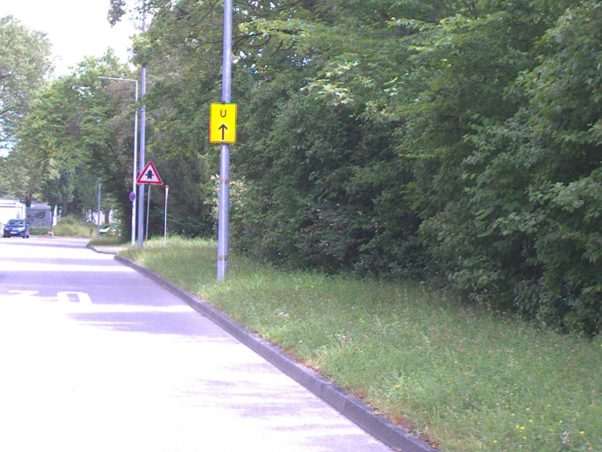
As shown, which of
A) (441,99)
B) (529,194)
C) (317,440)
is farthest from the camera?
(441,99)

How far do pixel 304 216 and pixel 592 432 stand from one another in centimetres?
1936

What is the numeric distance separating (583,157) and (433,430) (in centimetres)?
529

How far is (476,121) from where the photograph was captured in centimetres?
1858

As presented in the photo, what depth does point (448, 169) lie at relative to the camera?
2160 centimetres

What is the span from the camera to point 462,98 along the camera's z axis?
1920 centimetres

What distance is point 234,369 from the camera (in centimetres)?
1579

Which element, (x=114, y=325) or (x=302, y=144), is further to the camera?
(x=302, y=144)

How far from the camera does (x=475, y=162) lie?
1914 cm

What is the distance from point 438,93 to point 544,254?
2259mm

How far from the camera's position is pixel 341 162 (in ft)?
90.1

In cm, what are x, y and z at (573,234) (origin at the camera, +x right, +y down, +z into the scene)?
(255, 8, 1612)

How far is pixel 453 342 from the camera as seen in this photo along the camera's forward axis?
46.9ft

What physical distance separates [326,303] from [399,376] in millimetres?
8032

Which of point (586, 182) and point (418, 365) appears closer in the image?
point (418, 365)

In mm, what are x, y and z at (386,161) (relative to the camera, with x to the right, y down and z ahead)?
(1319, -975, 26291)

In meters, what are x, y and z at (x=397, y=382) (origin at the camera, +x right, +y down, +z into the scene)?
(0.69, 1.11, 12.25)

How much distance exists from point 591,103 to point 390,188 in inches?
453

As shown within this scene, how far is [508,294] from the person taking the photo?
62.2ft

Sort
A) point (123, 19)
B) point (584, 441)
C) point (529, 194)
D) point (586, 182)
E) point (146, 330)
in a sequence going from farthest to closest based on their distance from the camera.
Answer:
point (123, 19)
point (146, 330)
point (529, 194)
point (586, 182)
point (584, 441)

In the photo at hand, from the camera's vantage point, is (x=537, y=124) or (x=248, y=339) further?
(x=248, y=339)

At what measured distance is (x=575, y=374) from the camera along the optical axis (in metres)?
12.0

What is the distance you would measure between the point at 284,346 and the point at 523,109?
3661 millimetres
